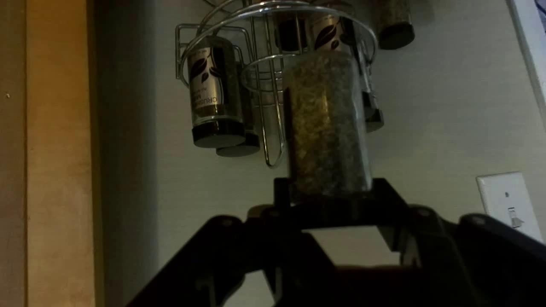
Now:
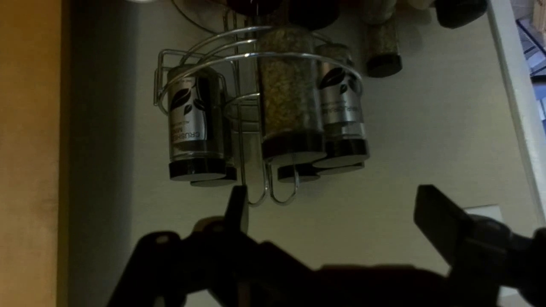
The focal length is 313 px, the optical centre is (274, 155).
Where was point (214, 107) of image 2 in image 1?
[230, 75]
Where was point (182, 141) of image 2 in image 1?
[201, 107]
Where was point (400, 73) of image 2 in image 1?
[413, 43]
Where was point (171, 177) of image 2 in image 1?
[195, 141]
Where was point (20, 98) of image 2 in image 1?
[52, 72]
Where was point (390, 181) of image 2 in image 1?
[407, 151]
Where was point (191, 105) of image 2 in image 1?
[207, 73]
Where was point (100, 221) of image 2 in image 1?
[128, 194]
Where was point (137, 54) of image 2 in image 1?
[155, 36]
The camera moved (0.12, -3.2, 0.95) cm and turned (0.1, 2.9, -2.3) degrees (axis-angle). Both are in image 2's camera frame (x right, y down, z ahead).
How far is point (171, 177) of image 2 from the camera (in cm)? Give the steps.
Same point in image 1: (195, 141)
Lens distortion: small
Corrected for the turn = (195, 141) rotated by (-0.1, -2.9, 2.3) degrees = (179, 138)
Disparity in y = 138 - 177 = -39 px
Pixels from centre = 138 - 155 = -17 px
Depth = (focal length · move down - pixels from centre · move ahead) / disparity = (313 · (-3.2) - (-17) · 0.95) / (-39) = (-1001.6 - (-16.15)) / (-39) = -985.45 / (-39) = 25.3 cm
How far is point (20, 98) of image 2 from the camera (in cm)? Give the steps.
Same point in image 1: (52, 72)
Lens distortion: small
Corrected for the turn = (52, 72) rotated by (-0.1, -2.9, 2.3) degrees = (31, 60)
Disparity in y = 60 - 98 = -38 px
Pixels from centre = 60 - 155 = -95 px
Depth = (focal length · move down - pixels from centre · move ahead) / disparity = (313 · (-3.2) - (-95) · 0.95) / (-38) = (-1001.6 - (-90.25)) / (-38) = -911.35 / (-38) = 24.0 cm
